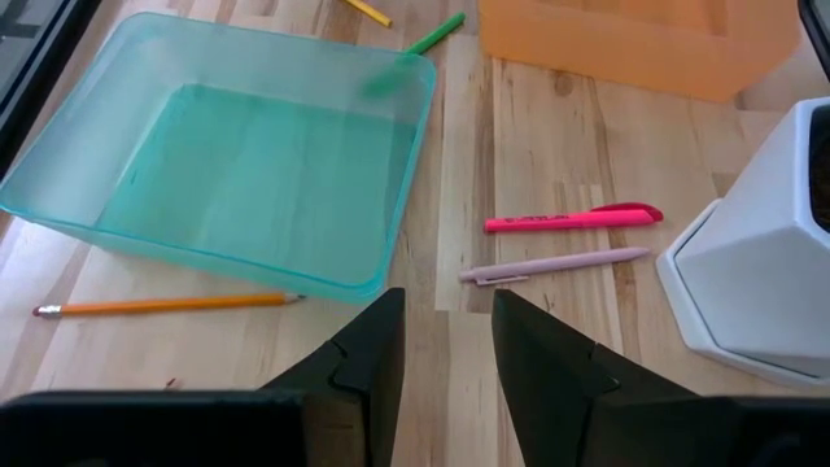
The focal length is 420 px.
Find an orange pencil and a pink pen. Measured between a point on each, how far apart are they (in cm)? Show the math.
Orange pencil: pixel (139, 306), depth ~ 30.0 cm
Pink pen: pixel (514, 271), depth ~ 31.0 cm
Gap in the image plane ~ 27.3 cm
Depth gap = 31.0 - 30.0 = 1.0 cm
Straight-line distance = sqrt(gap in the image plane**2 + depth gap**2) = sqrt(27.3**2 + 1.0**2) = 27.3 cm
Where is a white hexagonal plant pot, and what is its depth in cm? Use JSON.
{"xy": [745, 265], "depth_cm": 21.9}
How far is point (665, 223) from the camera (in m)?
0.330
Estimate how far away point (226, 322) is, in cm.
29.8
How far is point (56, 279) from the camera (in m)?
0.309
